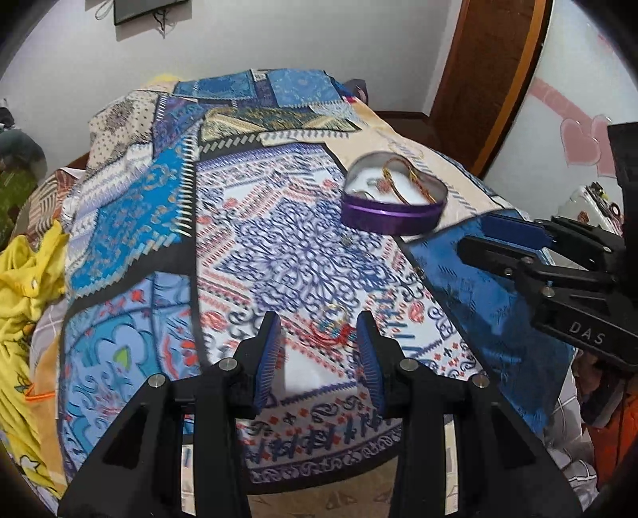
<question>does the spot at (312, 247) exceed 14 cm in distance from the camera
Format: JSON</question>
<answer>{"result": true}</answer>
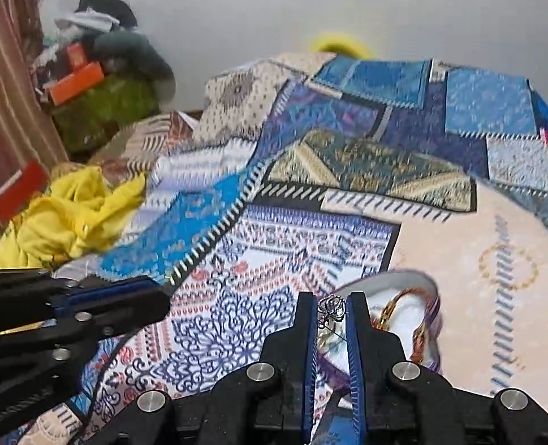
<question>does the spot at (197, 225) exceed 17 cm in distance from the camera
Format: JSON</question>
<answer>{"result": true}</answer>
